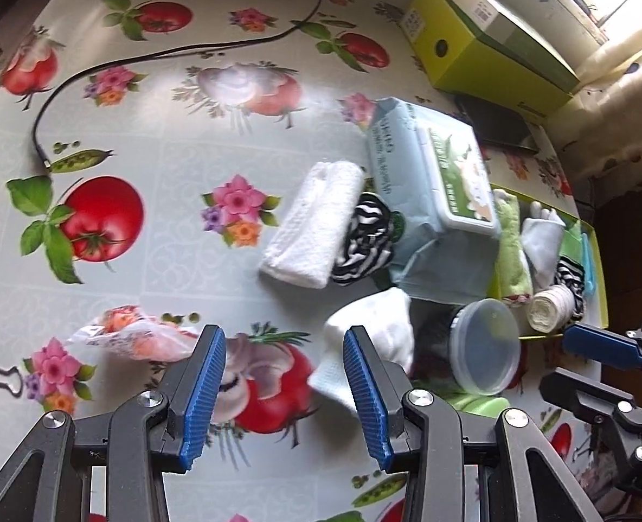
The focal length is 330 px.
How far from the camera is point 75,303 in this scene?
0.595 feet

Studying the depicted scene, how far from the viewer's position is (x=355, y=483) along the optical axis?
214 mm

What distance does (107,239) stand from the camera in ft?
0.66

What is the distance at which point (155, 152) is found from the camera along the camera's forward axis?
0.23m

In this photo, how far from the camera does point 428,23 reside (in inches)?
14.02

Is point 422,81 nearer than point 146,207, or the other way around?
point 146,207

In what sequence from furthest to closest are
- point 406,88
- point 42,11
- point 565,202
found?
point 565,202
point 406,88
point 42,11

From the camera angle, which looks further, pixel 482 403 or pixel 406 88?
pixel 406 88

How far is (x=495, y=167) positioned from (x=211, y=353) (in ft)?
1.33

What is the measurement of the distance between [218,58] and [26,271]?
26.2cm

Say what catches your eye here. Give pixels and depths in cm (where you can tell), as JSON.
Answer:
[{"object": "white sock", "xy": [378, 333]}, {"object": "rolled white towel", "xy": [314, 224], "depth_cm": 22.8}, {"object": "striped black-and-white sock", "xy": [365, 241], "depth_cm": 23.5}, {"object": "crumpled plastic wrapper", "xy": [127, 338], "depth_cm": 15.1}, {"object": "black cable", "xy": [154, 55]}]

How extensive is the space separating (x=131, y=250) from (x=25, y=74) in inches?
8.31

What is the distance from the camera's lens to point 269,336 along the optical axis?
8.83 inches

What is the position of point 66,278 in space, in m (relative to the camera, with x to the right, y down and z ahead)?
(-0.176, 0.014, 0.183)

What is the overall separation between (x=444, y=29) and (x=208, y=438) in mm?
497

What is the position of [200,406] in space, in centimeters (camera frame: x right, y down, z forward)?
(-3.2, 4.0, 8.0)

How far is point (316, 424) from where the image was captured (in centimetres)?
21.8

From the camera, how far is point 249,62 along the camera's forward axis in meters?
0.29
